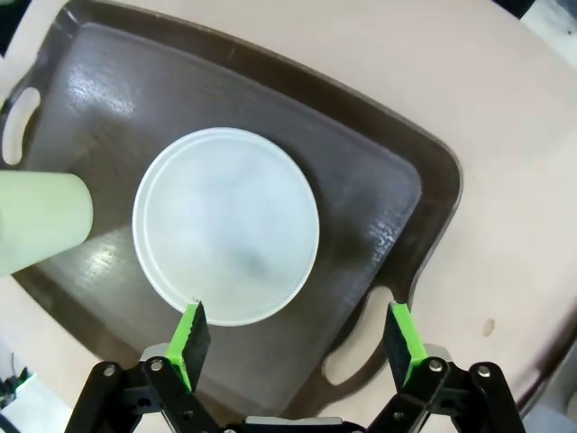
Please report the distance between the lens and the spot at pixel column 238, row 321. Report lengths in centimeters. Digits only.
19
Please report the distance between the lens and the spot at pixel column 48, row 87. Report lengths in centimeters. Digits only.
24
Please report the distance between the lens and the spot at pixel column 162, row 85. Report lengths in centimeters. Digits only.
23
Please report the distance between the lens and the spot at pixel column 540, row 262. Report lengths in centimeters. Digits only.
21
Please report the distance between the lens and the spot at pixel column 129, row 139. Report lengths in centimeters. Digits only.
24
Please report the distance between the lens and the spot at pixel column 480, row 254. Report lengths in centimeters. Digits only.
22
